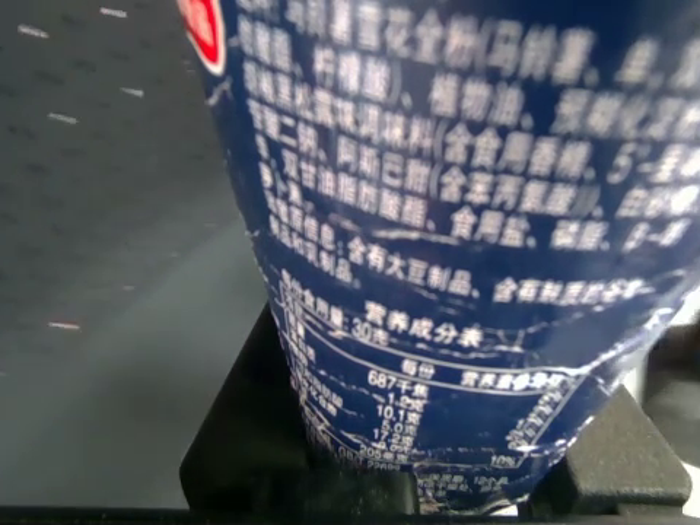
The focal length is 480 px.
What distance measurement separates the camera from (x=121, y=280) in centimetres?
39.3

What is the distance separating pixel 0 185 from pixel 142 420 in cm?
17.1

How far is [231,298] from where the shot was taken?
0.420 m

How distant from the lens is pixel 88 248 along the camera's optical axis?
352 mm

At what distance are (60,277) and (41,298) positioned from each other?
0.018m

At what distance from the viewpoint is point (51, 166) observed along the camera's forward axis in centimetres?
30.2

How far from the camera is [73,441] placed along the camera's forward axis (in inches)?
12.33

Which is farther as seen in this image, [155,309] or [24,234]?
[155,309]

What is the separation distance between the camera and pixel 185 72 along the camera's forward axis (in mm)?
359

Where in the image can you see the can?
(484, 248)

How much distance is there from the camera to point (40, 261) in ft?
1.057

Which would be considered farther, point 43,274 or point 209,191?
point 209,191

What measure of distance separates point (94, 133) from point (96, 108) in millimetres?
16

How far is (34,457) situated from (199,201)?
232 mm

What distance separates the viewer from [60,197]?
12.43 inches

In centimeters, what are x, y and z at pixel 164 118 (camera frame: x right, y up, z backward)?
(-13.9, 10.8, -36.3)

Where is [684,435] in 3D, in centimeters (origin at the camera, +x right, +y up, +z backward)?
(36.1, -18.6, -49.3)
